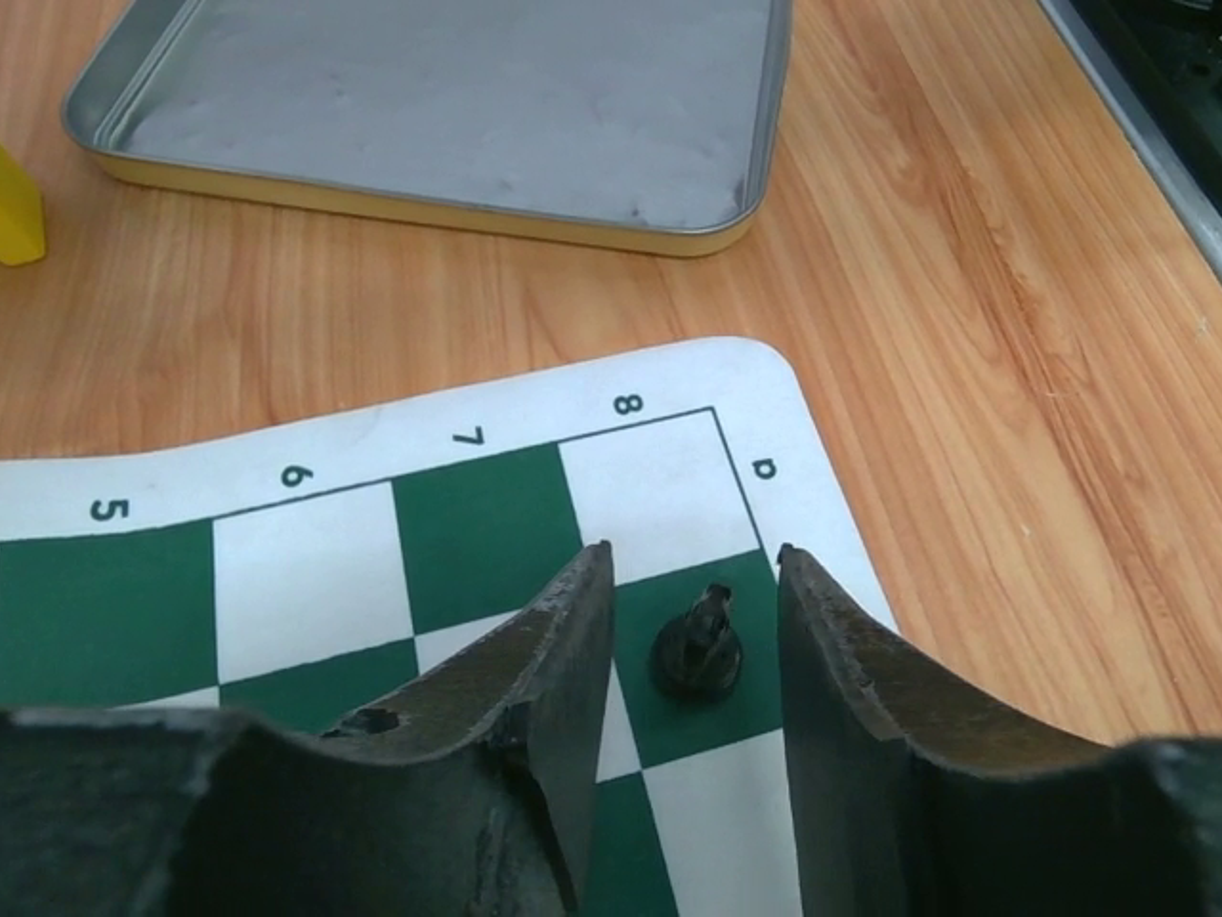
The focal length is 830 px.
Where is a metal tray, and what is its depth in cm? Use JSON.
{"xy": [547, 119], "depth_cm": 23.4}
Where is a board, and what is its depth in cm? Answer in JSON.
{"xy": [260, 572], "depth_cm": 16.8}
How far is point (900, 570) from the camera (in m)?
0.180
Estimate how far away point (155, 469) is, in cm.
17.8
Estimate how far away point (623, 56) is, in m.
0.249
